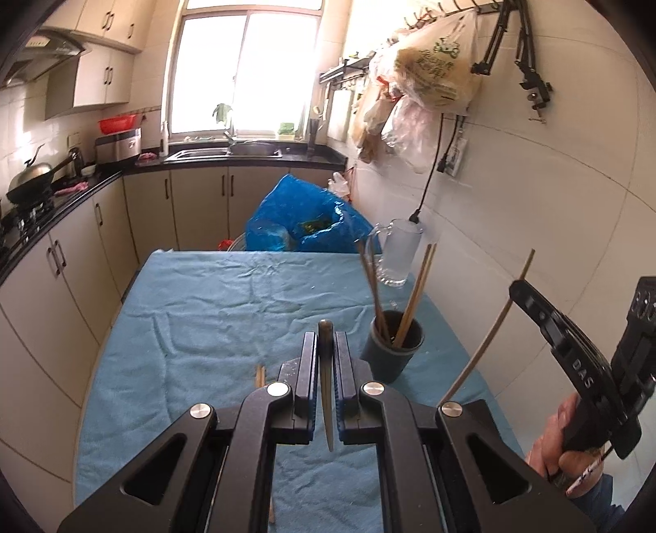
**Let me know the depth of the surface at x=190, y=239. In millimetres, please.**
1507 millimetres from the camera.

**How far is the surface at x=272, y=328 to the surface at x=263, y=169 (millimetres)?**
Best guess: 1213 millimetres.

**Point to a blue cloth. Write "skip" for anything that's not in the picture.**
x=205, y=312

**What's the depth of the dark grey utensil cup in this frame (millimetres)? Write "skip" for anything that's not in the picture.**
329 millimetres from the camera.

